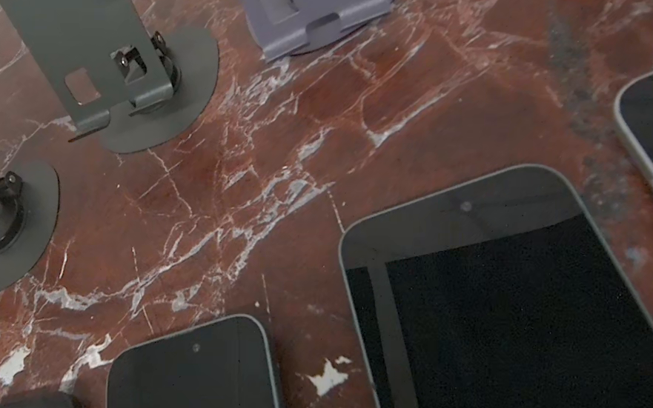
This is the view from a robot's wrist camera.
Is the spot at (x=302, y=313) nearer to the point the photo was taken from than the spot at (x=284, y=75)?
Yep
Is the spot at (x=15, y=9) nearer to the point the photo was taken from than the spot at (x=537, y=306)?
Nope
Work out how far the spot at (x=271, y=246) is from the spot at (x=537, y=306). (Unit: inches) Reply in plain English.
The real-world distance between the spot at (x=271, y=246) and the spot at (x=537, y=306) is approximately 3.6 in.
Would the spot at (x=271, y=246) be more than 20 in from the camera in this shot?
Nope
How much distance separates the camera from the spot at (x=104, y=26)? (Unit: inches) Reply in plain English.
Relative to the camera, the spot at (x=104, y=26) sits at a depth of 8.2 in.
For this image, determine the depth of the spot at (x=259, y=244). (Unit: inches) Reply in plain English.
The spot at (x=259, y=244) is at a depth of 8.2 in.
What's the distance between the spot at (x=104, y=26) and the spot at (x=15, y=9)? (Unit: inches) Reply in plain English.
The straight-line distance between the spot at (x=104, y=26) and the spot at (x=15, y=9) is 1.7 in.
